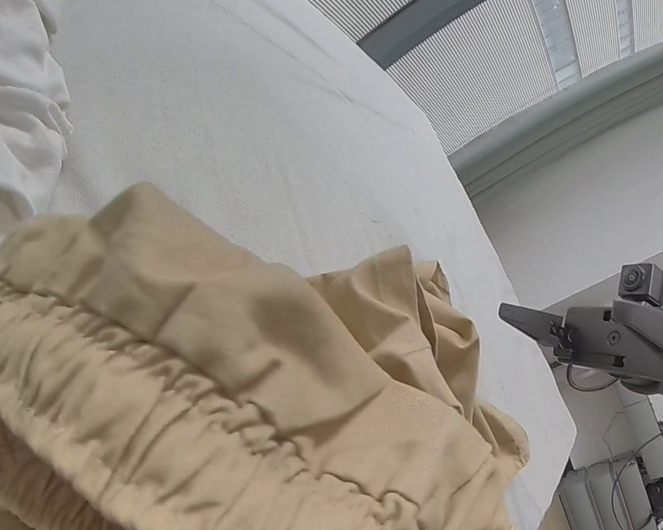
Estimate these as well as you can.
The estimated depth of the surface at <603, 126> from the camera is 167.5 cm.
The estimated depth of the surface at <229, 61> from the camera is 39.4 cm.
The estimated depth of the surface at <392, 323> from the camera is 16.8 cm.
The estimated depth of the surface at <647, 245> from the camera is 149.0 cm.
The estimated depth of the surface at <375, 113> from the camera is 77.1 cm.
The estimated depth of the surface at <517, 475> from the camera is 38.8 cm.
